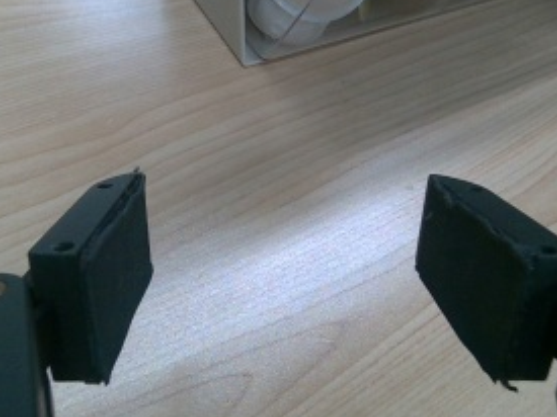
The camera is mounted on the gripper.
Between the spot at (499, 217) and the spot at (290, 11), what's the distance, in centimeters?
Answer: 14.2
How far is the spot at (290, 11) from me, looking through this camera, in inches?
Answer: 7.5
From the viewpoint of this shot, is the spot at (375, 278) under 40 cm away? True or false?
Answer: true
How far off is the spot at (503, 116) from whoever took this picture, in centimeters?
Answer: 23.6
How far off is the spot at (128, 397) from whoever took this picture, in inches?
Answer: 5.5
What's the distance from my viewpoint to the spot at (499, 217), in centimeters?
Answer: 8.6
